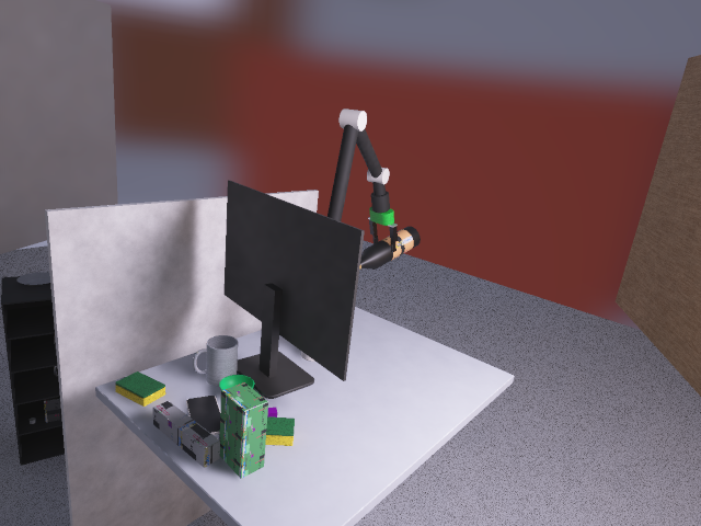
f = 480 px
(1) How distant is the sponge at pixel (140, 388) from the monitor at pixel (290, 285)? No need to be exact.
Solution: 46 cm
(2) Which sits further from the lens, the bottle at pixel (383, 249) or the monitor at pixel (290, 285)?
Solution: The bottle
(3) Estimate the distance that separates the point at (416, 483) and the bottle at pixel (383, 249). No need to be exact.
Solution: 126 cm
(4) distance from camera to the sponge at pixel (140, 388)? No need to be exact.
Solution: 124 cm
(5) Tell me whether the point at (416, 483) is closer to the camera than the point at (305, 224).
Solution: No
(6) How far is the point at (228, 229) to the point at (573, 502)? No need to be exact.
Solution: 212 cm
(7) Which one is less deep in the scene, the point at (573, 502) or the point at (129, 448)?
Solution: The point at (129, 448)
